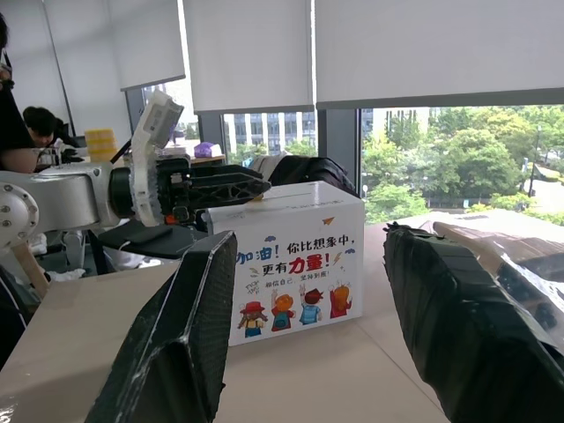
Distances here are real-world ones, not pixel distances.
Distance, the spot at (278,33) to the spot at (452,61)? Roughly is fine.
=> Roughly 549 millimeters in a straight line.
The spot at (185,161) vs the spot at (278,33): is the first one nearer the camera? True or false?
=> true
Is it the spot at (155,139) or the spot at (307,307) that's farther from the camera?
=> The spot at (307,307) is more distant.
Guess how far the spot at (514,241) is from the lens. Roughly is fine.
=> 367 millimeters, roughly.
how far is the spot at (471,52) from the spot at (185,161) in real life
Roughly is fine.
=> roughly 637 millimeters
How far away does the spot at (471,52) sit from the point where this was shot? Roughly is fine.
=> About 671 millimeters.
